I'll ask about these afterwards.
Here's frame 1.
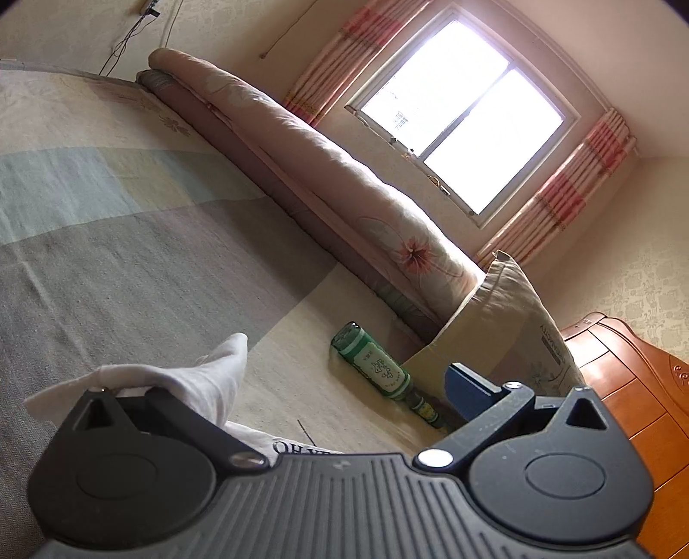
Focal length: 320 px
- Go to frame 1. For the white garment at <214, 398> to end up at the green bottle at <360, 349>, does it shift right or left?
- right
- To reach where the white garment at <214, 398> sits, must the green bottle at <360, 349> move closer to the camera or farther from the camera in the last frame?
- closer
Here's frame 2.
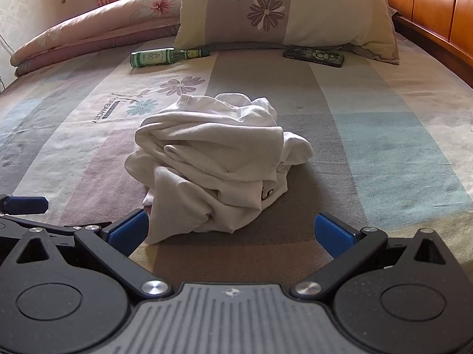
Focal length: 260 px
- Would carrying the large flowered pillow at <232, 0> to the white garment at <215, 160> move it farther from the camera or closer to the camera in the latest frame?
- closer
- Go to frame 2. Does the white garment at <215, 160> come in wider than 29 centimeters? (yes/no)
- no
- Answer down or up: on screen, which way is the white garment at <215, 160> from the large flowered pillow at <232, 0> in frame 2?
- down
